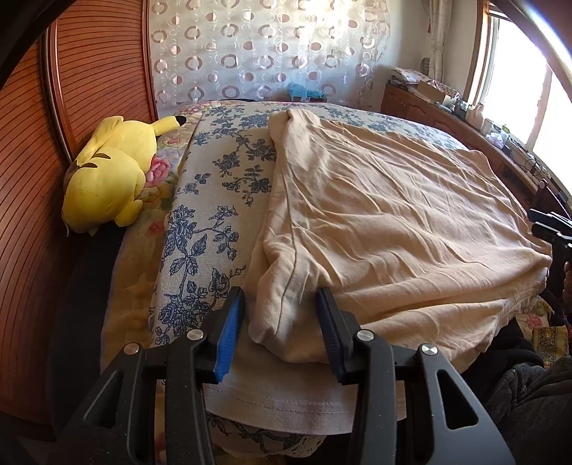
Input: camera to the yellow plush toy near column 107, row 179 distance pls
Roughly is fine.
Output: approx. 38 centimeters
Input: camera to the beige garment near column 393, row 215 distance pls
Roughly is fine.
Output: approx. 15 centimeters
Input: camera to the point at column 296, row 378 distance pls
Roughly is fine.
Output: approx. 10 centimeters
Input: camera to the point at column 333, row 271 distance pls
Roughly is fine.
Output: approx. 11 centimeters
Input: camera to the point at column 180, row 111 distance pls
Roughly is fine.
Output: approx. 103 centimeters
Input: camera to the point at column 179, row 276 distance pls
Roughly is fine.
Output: approx. 13 centimeters
